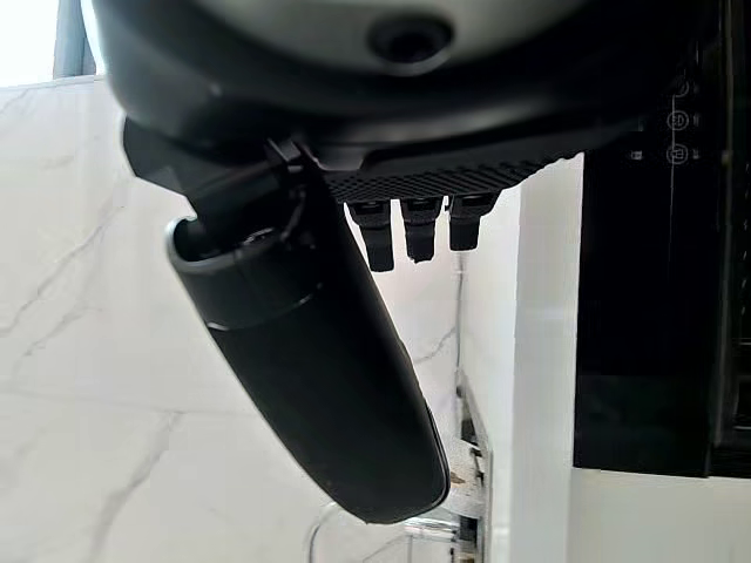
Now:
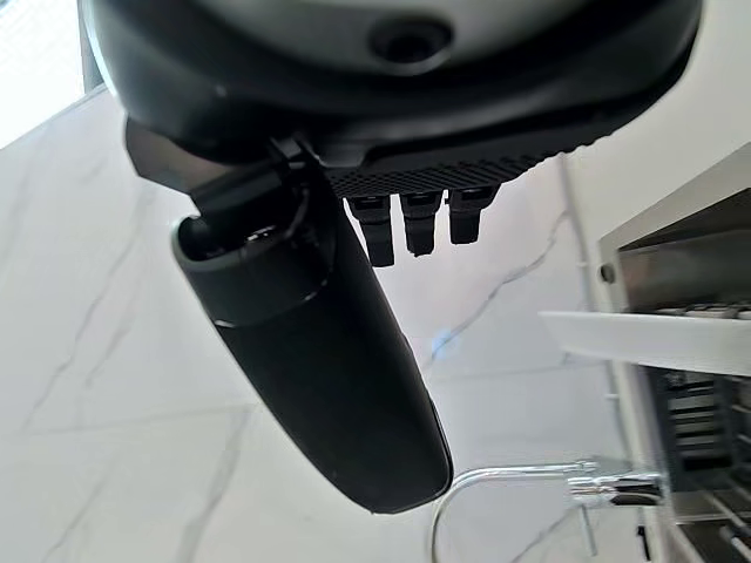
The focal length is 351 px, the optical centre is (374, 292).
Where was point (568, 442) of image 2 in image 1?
hidden
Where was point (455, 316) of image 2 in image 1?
hidden
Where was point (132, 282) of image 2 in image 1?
[91, 274]
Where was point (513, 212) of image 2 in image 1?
[420, 318]
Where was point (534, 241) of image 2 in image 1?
[429, 342]
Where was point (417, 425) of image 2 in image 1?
on the gripper
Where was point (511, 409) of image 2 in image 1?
hidden
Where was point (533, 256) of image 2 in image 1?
[426, 353]
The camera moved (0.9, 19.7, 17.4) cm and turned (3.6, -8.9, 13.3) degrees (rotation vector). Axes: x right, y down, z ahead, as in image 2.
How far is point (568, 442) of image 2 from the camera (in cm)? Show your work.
In image 1: hidden, so can't triangulate
Depth by eye: about 54.5 cm
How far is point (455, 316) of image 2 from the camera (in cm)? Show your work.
In image 1: hidden, so can't triangulate
Depth by eye: about 60.7 cm
